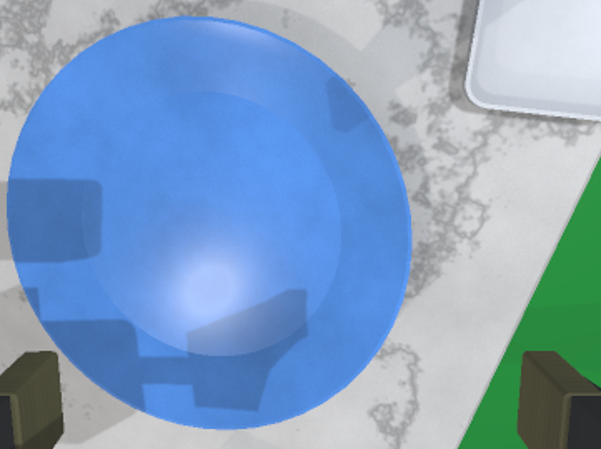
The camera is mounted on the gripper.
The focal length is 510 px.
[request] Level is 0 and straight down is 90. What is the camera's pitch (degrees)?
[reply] 73
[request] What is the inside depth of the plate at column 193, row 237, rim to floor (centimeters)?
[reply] 1.5
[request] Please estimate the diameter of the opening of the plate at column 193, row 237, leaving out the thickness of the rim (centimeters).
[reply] 19.0
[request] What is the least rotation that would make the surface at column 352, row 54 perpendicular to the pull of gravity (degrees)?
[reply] 0
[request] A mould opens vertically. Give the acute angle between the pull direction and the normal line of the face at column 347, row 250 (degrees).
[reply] 23
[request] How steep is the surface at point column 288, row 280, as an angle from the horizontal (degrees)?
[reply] 0
